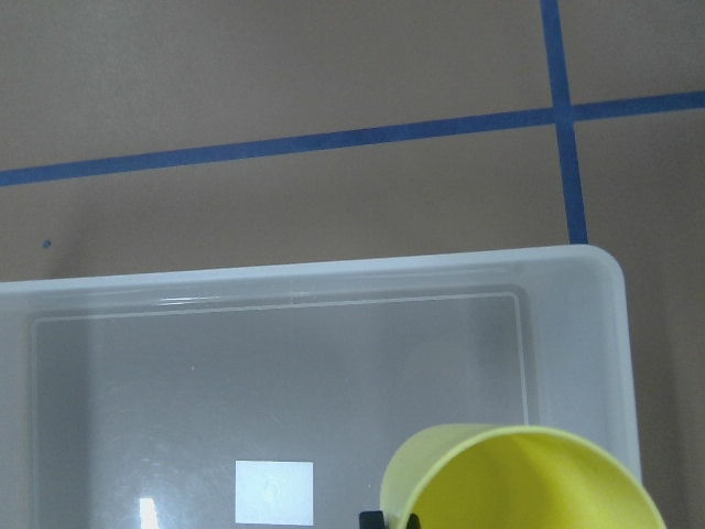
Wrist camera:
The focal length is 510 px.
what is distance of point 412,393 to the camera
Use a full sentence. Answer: The estimated depth of point 412,393 from the camera is 11.3 in.
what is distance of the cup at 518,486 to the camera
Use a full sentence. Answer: The estimated depth of the cup at 518,486 from the camera is 8.4 in.
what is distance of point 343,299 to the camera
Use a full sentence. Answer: The estimated depth of point 343,299 from the camera is 11.6 in.
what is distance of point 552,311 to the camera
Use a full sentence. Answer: The estimated depth of point 552,311 from the camera is 10.9 in.
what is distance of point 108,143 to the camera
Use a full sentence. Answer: The estimated depth of point 108,143 from the camera is 12.4 in.
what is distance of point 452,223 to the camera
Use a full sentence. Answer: The estimated depth of point 452,223 from the camera is 11.5 in.
